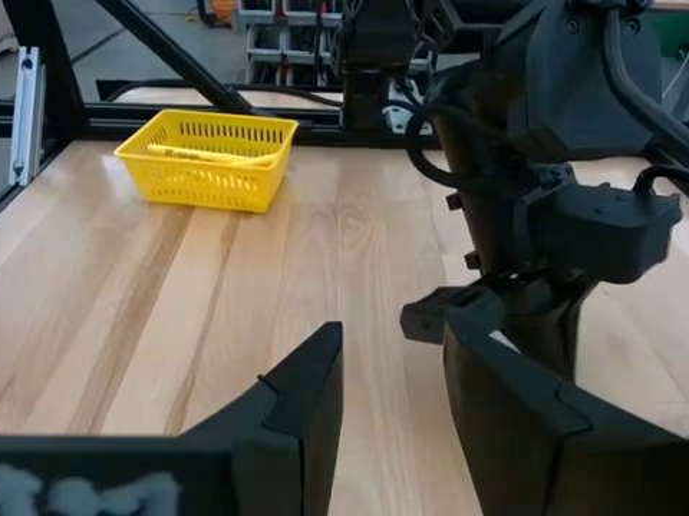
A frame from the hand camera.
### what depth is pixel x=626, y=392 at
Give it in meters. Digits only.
0.307

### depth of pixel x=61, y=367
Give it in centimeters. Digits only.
30.7

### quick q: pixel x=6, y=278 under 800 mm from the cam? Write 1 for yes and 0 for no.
1

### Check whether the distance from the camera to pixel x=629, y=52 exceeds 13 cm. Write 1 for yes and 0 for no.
1

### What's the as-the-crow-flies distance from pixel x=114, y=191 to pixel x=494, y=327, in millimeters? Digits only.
411

